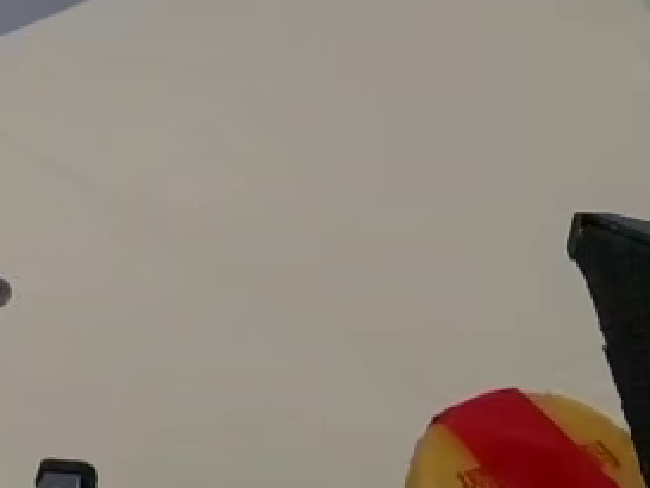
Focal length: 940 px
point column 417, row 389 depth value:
37.8 centimeters
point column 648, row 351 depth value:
9.7 centimeters
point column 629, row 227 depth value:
10.0 centimeters
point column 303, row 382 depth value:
38.3 centimeters
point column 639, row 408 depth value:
10.0 centimeters
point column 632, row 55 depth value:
57.7 centimeters
